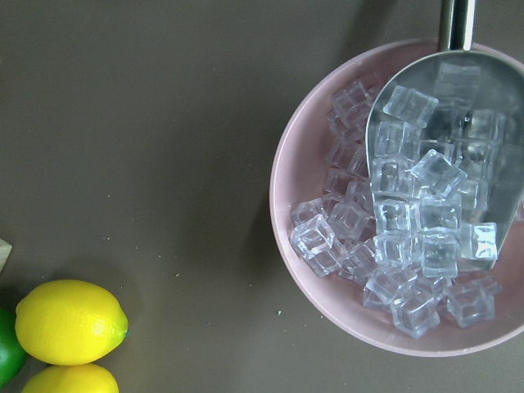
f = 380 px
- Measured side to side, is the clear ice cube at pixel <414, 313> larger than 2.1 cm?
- Yep.
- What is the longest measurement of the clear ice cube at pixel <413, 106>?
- 3.0 cm.
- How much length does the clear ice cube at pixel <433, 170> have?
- 2.9 cm.
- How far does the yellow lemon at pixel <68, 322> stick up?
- 5.9 cm.
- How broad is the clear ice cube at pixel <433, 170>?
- 1.9 cm.
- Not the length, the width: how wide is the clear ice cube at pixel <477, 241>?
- 2.2 cm.
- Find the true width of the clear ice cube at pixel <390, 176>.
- 2.6 cm.
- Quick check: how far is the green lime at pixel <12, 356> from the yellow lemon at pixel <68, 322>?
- 7.3 cm.
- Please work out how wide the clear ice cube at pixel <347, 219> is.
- 2.9 cm.
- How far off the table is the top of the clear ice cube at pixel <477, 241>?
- 9.5 cm.
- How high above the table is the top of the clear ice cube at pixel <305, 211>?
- 5.9 cm.
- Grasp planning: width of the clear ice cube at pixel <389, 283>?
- 2.5 cm.
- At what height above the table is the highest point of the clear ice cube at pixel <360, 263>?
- 7.0 cm.
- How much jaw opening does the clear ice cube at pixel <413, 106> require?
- 2.1 cm.
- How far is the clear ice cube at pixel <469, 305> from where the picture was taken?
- 25.8 cm.
